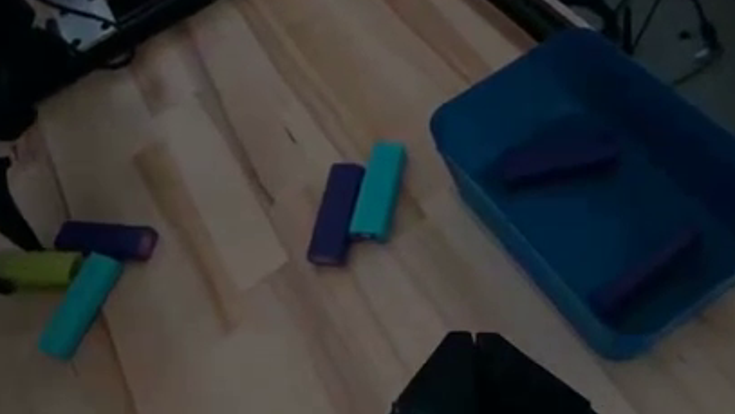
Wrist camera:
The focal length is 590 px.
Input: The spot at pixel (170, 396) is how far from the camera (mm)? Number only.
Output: 383
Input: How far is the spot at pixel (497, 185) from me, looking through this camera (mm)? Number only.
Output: 404
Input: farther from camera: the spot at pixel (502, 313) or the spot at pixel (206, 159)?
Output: spot at pixel (206, 159)
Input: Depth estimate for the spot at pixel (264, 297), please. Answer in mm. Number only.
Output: 406
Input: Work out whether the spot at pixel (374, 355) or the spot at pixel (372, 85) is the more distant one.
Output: spot at pixel (372, 85)
